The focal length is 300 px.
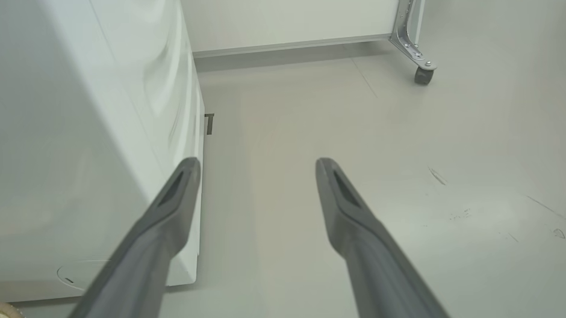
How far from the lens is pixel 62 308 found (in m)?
0.381

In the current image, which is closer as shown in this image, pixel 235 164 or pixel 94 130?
pixel 94 130

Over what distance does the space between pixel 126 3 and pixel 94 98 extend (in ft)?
0.427

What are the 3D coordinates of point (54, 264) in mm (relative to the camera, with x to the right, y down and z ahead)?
(-257, 119, 302)

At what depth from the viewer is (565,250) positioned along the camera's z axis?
0.472m

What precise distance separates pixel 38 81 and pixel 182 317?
0.353 meters

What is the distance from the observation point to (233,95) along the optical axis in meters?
0.827

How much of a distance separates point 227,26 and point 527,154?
0.724m

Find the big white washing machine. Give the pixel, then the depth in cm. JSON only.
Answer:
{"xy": [41, 134], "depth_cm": 18.7}

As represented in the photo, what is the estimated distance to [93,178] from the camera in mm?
224

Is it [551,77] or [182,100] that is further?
[551,77]

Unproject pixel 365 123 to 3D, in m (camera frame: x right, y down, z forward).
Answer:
(0.187, -0.083, 0.715)

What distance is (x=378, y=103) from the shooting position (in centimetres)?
77.5

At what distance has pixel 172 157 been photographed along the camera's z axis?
35.6 cm

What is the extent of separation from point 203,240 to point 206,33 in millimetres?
560

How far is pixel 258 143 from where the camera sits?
2.190 ft

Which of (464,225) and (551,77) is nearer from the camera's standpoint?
(464,225)

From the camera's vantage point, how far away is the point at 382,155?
2.080 feet
